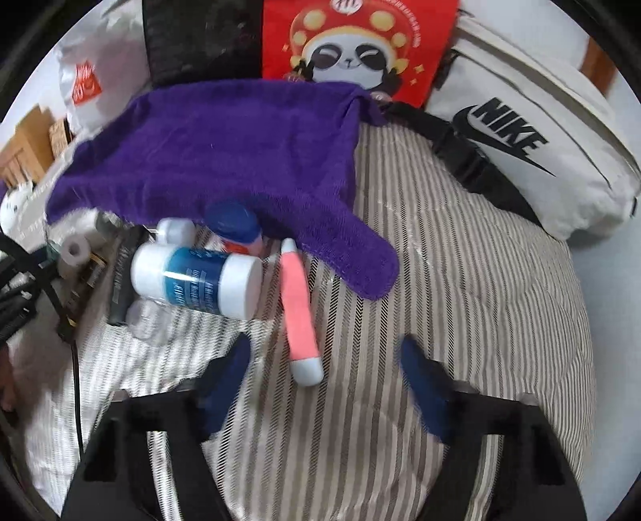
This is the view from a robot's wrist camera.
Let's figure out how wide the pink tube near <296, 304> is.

1.5 centimetres.

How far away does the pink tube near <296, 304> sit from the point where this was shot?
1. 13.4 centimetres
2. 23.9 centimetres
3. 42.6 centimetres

1.

